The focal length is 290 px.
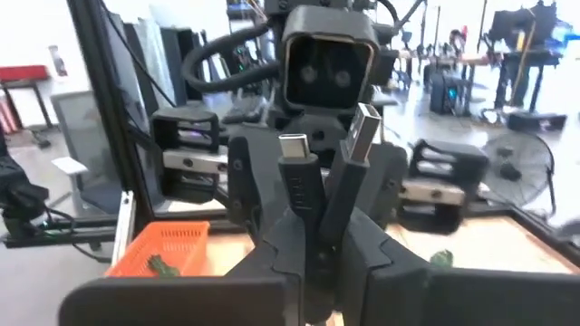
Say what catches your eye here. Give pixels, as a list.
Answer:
- black USB cable [312, 196]

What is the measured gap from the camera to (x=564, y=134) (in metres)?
3.560

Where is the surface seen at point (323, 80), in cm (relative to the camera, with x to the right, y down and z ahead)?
(1.9, -4.5, 15.6)

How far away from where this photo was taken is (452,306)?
0.123 ft

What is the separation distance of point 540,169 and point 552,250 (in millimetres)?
1909

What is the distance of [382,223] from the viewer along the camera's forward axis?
157mm

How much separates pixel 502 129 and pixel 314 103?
4.349 metres

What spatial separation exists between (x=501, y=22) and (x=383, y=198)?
479.5cm

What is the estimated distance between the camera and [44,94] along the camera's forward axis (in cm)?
445.2

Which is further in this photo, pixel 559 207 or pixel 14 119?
pixel 14 119

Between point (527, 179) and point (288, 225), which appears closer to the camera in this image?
point (288, 225)

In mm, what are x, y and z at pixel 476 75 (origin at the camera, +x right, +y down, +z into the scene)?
(2717, -1287, 4199)

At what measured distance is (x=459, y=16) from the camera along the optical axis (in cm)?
406.8

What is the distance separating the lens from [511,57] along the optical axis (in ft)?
12.245

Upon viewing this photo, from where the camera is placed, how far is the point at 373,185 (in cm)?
14.0

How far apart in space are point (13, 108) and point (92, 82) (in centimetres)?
537.6

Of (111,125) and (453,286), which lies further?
(111,125)

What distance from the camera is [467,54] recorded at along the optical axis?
4.128m
